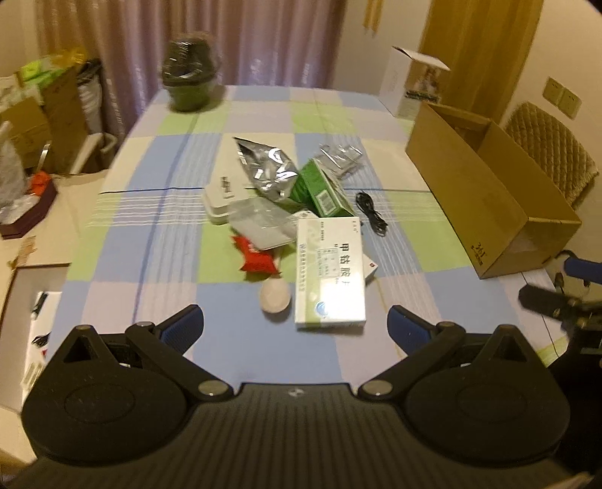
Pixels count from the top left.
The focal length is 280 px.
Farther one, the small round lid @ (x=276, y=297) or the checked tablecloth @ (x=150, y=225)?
The checked tablecloth.
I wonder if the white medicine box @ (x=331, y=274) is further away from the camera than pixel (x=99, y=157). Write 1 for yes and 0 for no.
0
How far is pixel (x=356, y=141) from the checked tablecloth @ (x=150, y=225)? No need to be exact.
17 inches.
